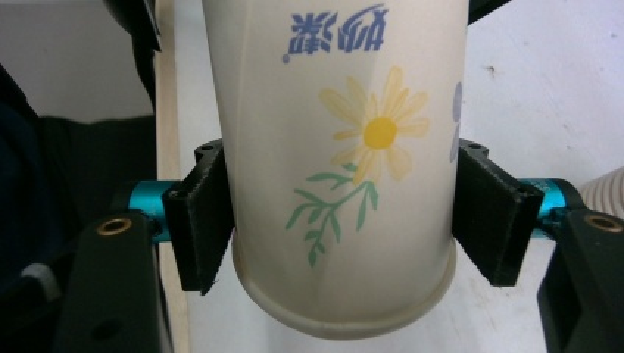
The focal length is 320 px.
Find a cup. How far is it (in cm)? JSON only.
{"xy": [342, 147], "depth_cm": 6.9}
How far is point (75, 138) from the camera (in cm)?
31.8
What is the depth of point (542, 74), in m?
0.280
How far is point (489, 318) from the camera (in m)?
0.182
